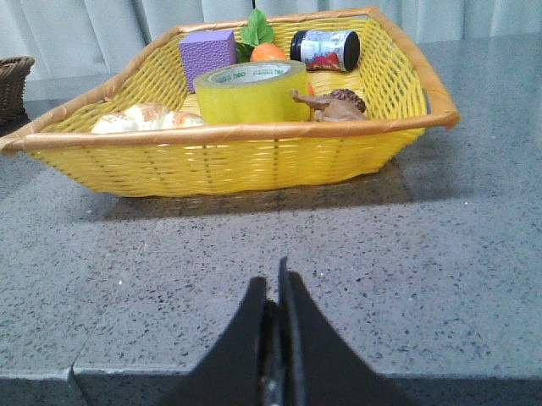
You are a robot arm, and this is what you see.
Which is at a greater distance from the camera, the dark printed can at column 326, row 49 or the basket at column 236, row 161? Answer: the dark printed can
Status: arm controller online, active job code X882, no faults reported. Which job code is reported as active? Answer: The active job code is X882.
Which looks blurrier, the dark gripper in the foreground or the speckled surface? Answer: The dark gripper
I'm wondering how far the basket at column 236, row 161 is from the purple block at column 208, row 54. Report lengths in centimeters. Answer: 27.1 cm
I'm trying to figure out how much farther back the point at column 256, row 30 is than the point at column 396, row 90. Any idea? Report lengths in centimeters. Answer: 20.4 cm
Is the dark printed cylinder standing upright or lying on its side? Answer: It is lying on its side.
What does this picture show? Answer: A yellow woven basket holding a roll of tape, a purple block, a can-like item and other small objects sits on a speckled grey surface, with dark gripper tips at the bottom.
